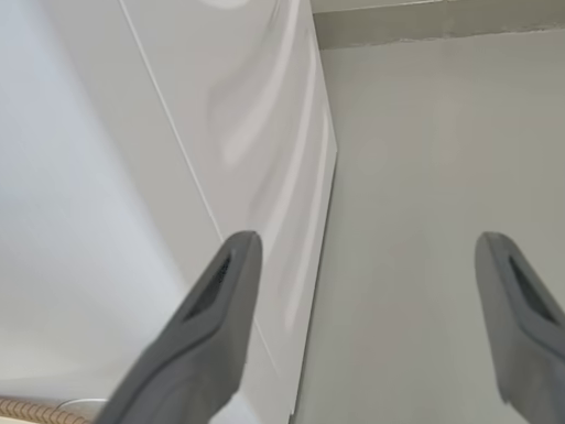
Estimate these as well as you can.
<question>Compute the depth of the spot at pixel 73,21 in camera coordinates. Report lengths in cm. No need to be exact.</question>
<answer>Roughly 21 centimeters</answer>
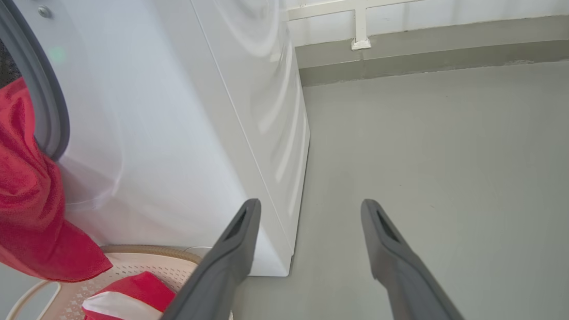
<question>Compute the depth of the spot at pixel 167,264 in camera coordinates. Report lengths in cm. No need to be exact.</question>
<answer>Roughly 40 centimeters</answer>
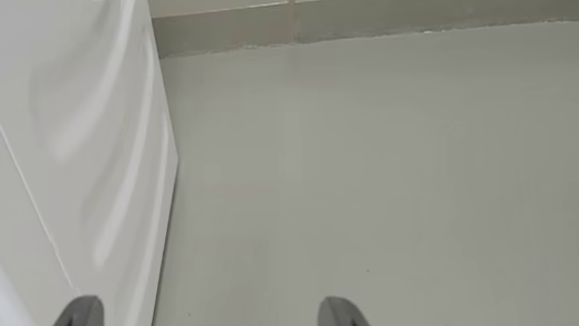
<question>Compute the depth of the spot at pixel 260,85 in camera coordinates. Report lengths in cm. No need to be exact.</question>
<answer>Roughly 94 centimeters</answer>
